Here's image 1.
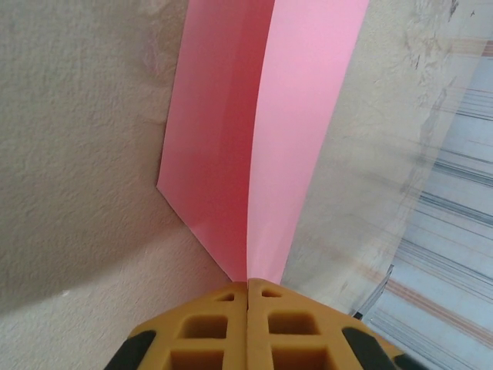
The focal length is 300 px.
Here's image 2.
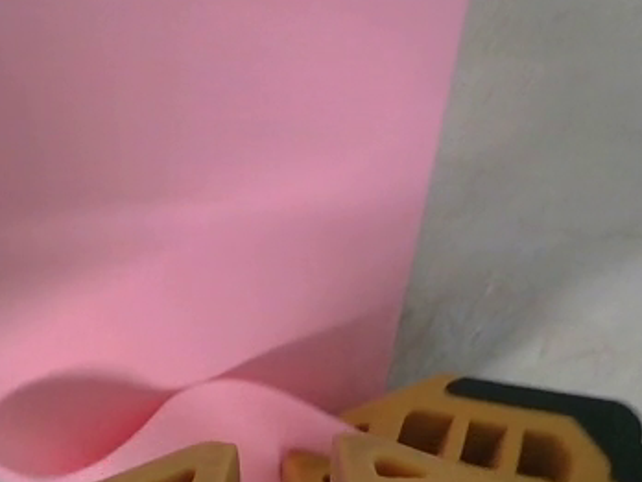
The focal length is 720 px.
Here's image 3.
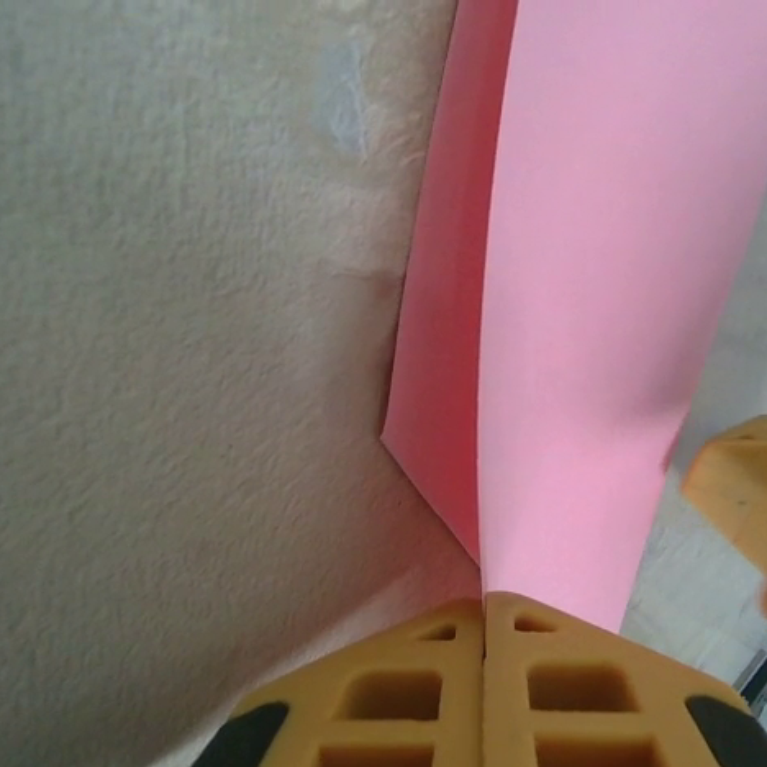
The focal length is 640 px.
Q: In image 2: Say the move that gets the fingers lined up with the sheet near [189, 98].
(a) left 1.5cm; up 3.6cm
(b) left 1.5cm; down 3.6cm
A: a
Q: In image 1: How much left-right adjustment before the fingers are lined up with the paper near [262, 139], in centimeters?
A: Right 0.5cm
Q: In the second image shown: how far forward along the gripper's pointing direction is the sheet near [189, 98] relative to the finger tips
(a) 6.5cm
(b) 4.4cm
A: b
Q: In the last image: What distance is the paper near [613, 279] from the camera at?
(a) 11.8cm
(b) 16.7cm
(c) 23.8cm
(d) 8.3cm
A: a
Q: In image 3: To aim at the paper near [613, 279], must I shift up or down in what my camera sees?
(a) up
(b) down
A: a
